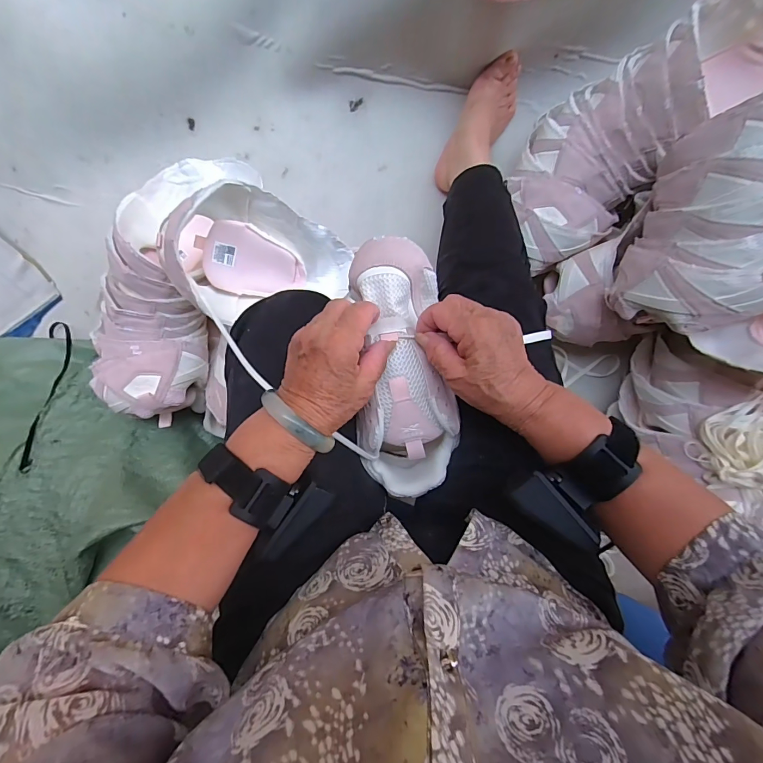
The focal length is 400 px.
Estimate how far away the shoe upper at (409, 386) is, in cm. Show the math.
Edges: (398, 236), (412, 499)
Physical size ≈ 24.8 cm
Size in the image = √((412 - 398)² + (499 - 236)²) = 263 px
Distance = focal length · physical size / size in the image = 400 · 24.8 / 263 = 37.7 cm
